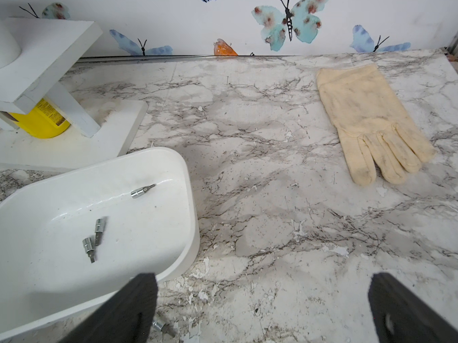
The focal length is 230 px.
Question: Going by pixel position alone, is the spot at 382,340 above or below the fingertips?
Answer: Below.

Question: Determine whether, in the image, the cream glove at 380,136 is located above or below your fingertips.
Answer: Above.

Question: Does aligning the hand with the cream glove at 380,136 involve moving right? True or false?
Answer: True.

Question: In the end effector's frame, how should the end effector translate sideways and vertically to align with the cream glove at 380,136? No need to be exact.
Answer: Right: 8in, then down: 2in.

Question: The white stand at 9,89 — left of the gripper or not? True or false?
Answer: True.

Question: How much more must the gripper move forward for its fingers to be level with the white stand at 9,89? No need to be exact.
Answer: 7in.

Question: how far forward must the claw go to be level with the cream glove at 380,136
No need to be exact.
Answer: 11in.

